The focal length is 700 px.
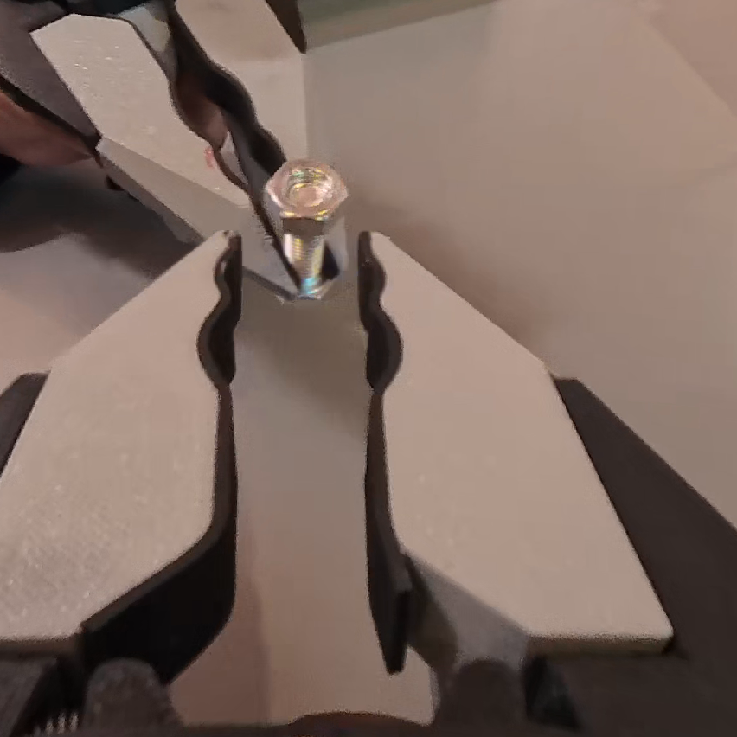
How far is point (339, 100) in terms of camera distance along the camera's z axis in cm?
34.8

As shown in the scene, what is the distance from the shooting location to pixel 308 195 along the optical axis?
0.155 m

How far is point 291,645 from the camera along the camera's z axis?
0.709ft

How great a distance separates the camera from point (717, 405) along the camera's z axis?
0.876 feet

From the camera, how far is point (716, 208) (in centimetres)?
31.8

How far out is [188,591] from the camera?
7.0cm

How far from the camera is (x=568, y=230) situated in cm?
30.8

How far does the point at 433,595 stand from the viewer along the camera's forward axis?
0.235 ft
